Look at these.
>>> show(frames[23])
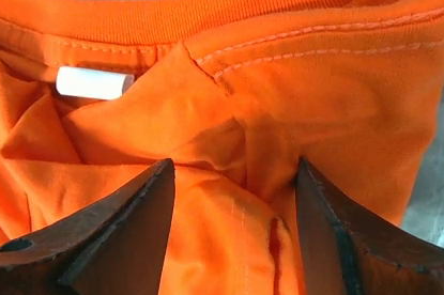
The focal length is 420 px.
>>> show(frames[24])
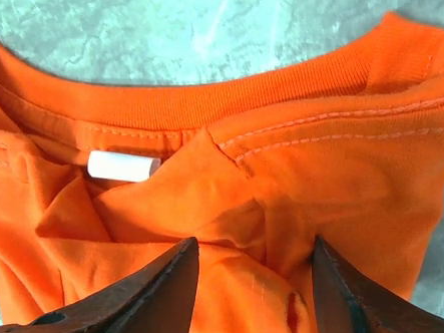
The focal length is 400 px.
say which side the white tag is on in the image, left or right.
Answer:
left
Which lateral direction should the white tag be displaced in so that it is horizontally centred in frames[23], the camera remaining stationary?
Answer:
right
